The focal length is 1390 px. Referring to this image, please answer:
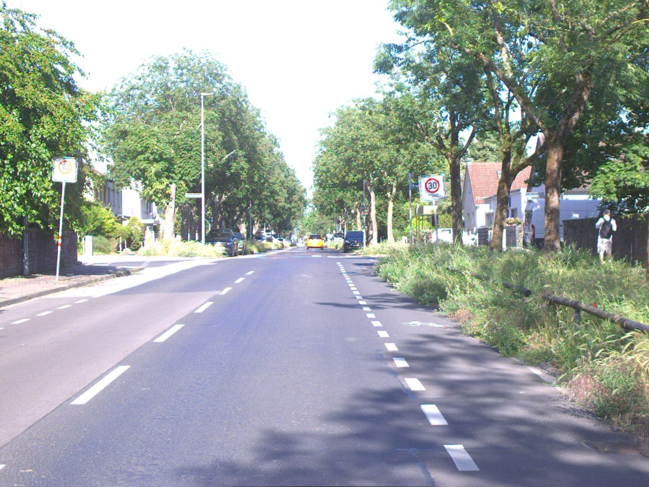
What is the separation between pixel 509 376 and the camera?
1372 cm

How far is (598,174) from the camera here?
4936cm

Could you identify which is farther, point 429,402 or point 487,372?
point 487,372

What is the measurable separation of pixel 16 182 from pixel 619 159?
59.8 ft

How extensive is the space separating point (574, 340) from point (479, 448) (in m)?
5.23

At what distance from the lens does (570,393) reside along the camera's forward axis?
1218cm

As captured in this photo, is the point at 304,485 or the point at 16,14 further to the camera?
the point at 16,14

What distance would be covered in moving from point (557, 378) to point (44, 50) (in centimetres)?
2610

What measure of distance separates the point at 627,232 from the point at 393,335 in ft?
85.3

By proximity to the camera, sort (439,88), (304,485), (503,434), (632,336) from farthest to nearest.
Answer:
(439,88) > (632,336) > (503,434) > (304,485)

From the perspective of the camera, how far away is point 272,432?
9.79m

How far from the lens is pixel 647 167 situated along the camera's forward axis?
1599 inches

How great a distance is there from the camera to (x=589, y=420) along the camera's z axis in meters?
10.8

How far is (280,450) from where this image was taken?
8.92m

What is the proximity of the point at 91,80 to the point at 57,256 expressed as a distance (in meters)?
9.29

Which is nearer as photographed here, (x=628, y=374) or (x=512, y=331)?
(x=628, y=374)

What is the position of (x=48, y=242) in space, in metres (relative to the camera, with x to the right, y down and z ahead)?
(-8.76, -0.02, 44.09)

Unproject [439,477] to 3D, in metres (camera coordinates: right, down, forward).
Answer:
(0.67, 1.35, 8.10)

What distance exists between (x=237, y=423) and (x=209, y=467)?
6.22 feet

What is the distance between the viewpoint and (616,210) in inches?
1922

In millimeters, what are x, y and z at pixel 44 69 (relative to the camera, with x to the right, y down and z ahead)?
(-7437, -4591, 36894)

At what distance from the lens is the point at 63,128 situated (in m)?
36.7

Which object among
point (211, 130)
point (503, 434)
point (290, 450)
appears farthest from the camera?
point (211, 130)
